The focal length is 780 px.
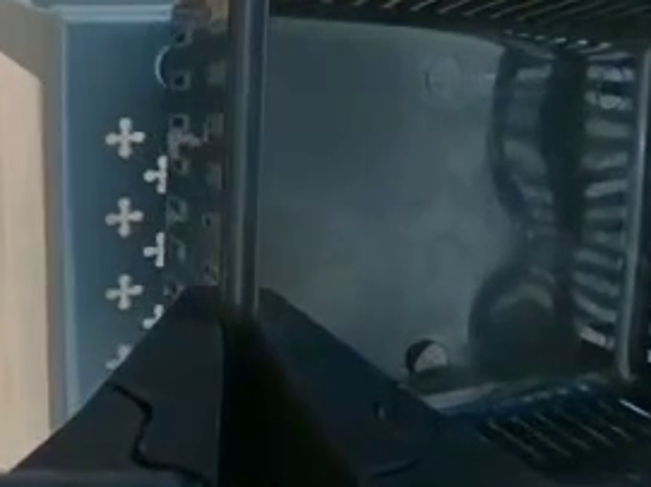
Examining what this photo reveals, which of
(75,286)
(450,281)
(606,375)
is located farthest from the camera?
(606,375)

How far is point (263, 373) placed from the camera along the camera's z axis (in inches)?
3.53

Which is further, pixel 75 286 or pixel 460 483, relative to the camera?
pixel 75 286

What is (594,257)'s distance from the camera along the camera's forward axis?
0.220 metres

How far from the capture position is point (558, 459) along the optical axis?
193mm

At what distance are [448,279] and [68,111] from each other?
10.3 centimetres

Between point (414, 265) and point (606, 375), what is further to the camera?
point (606, 375)

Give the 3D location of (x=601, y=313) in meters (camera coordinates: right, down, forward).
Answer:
(0.070, 0.018, 0.223)

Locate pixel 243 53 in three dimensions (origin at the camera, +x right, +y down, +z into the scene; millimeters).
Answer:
(-10, -23, 94)

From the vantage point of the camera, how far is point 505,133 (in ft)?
0.662

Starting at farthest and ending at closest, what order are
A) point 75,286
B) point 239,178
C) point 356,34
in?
point 356,34 → point 75,286 → point 239,178

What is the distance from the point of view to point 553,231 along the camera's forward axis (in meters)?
0.212

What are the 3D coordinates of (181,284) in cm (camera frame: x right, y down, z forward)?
(-2.9, 0.8, 15.2)

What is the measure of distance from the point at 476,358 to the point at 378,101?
6.9 cm

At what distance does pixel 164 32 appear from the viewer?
0.140 meters

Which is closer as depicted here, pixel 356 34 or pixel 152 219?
pixel 152 219

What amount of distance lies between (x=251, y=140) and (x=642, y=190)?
6.24 inches

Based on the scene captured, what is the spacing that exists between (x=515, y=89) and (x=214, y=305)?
0.420 feet

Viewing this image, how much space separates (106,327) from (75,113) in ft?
0.146

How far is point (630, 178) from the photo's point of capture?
0.223 metres

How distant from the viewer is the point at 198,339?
0.087m

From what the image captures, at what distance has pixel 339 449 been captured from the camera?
6.7 cm

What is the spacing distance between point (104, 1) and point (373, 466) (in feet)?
0.773
